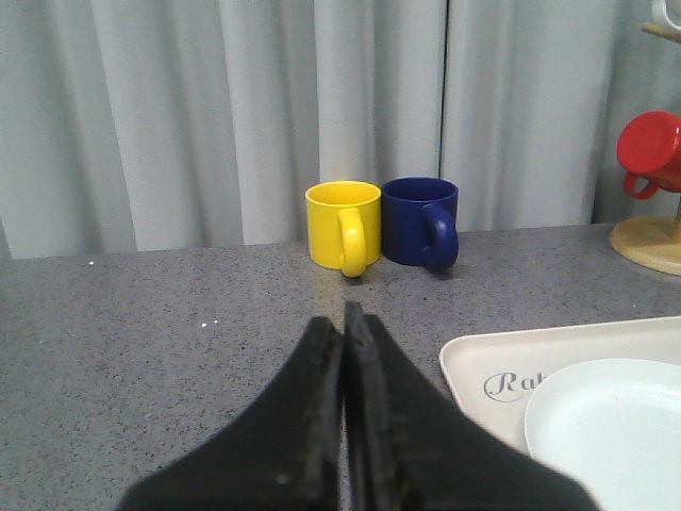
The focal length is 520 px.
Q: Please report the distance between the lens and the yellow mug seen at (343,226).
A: Roughly 0.555 meters from the viewpoint.
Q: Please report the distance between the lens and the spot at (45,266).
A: Roughly 0.644 meters from the viewpoint.
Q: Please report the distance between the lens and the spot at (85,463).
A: Roughly 0.359 meters from the viewpoint.
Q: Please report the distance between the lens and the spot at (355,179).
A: Roughly 0.653 meters from the viewpoint.
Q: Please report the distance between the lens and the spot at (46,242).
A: Roughly 0.667 meters from the viewpoint.
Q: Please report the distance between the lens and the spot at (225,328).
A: Roughly 0.502 meters from the viewpoint.
